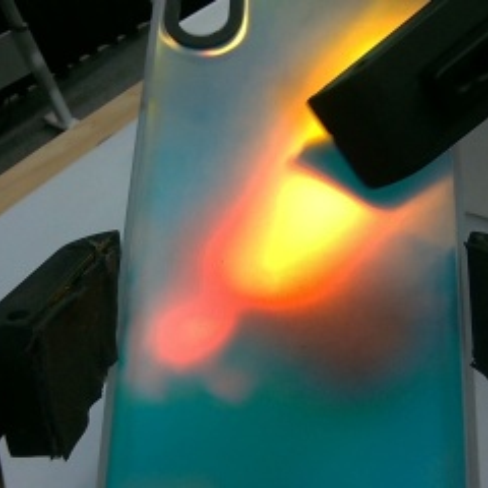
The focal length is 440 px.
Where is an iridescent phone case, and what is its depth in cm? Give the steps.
Pixel: (287, 385)
Edges: (125, 244), (454, 244)
Size in the image = 454 - 125 = 329 px
Physical size ~ 6.6 cm
Distance from the camera = focal length * physical size / size in the image = 440 * 6.6 / 329 = 8.8 cm
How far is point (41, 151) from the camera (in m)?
0.47
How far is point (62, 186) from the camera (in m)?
0.39
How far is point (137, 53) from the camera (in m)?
2.24
